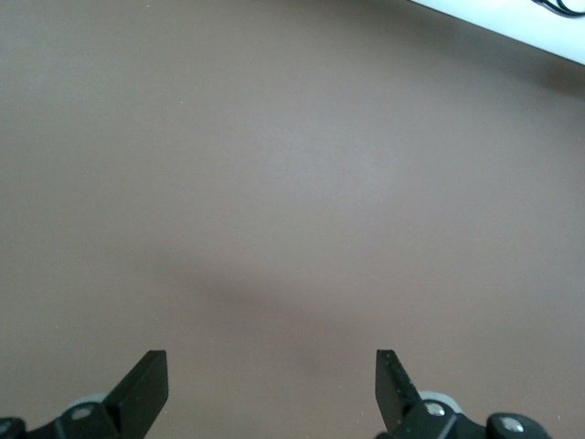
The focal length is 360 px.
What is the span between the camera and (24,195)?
0.595 metres

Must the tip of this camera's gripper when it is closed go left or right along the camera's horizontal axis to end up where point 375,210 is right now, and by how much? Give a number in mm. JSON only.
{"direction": "right", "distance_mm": 142}

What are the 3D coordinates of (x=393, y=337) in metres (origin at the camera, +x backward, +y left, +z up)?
(-0.597, -0.166, -0.192)

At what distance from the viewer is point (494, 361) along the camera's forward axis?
1.953 ft

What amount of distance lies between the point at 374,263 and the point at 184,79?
0.439 m

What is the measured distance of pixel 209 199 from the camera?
592mm

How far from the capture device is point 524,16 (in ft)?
1.793

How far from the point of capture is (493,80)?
0.572 m

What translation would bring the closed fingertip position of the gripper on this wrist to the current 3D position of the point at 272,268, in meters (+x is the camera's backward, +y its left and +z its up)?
(-0.430, 0.027, -0.013)

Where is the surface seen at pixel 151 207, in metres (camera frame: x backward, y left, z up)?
(-0.594, 0.242, 0.027)

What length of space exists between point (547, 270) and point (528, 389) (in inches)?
8.07

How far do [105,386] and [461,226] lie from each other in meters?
0.666

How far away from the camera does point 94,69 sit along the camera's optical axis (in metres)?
0.583

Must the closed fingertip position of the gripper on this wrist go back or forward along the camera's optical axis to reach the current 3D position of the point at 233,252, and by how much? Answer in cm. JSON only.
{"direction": "forward", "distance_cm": 43.1}

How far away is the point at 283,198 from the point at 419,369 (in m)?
0.369

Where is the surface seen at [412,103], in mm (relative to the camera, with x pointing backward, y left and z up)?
(-577, -192, 196)

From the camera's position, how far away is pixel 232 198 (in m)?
0.591

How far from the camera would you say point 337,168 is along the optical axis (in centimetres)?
58.5

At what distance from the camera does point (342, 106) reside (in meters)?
0.579

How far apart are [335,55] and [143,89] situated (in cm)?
32.2

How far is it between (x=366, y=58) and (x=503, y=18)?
8.61 inches

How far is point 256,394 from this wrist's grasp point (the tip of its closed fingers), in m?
0.501
